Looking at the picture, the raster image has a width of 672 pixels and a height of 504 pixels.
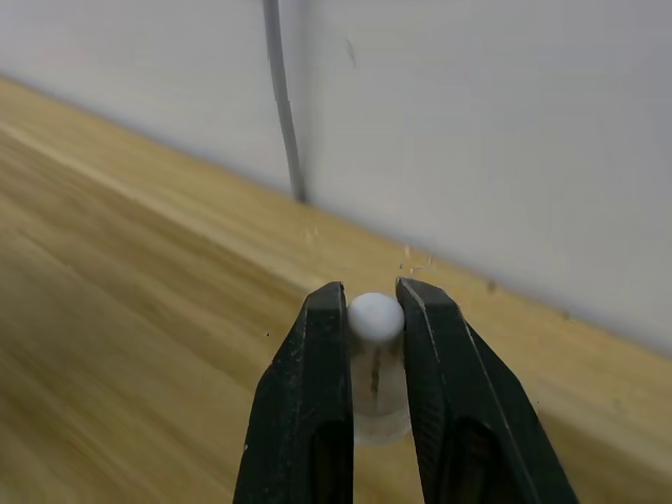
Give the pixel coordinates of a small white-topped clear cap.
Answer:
(374, 345)

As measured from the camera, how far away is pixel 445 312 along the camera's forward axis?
0.079 metres

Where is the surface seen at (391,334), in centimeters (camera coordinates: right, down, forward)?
(1.2, 1.8, 8.7)

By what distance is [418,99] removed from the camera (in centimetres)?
19.4

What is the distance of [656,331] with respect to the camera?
20.2 centimetres

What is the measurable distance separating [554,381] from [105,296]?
0.719 feet

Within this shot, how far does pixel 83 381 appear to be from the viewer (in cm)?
17.6

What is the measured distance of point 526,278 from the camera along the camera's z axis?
228 millimetres

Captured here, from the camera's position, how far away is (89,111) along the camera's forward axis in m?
0.357

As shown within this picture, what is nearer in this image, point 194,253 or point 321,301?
point 321,301

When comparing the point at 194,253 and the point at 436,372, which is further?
the point at 194,253

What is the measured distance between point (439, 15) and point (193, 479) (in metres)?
0.202

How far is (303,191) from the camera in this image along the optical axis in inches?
11.13

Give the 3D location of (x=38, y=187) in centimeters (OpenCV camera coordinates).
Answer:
(-20.0, -4.3, 27.3)

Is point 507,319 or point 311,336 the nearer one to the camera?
point 311,336

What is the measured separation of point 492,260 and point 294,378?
0.194m

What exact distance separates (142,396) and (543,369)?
0.176 m

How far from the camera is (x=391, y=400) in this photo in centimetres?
9.6
